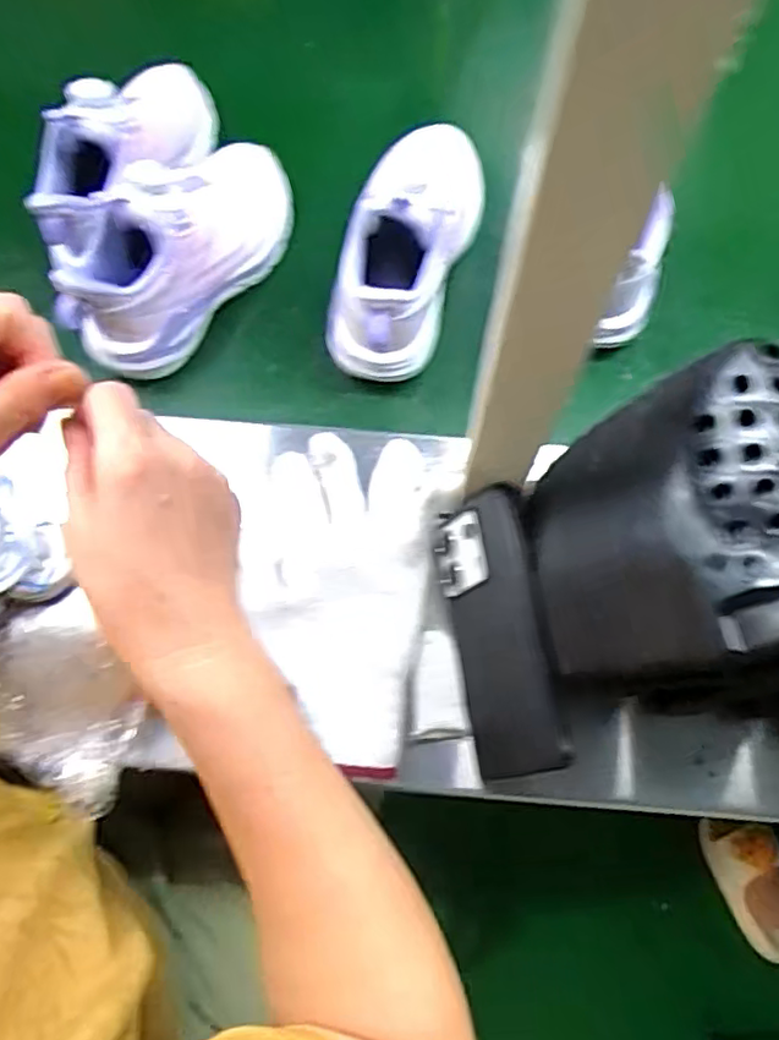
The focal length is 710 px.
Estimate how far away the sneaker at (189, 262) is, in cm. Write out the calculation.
Edge pixels: (269, 149), (84, 351)
True span across the view ≈ 19.8 cm
Apparent span = √((269 - 84)² + (351 - 149)²) = 274 px
Distance = focal length × true span / apparent span = 710 × 19.8 / 274 = 51.3 cm
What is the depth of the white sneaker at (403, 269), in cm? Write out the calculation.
Edge pixels: (449, 123), (358, 380)
True span across the view ≈ 19.8 cm
Apparent span = √((449 - 358)² + (380 - 123)²) = 273 px
Distance = focal length × true span / apparent span = 710 × 19.8 / 273 = 51.5 cm
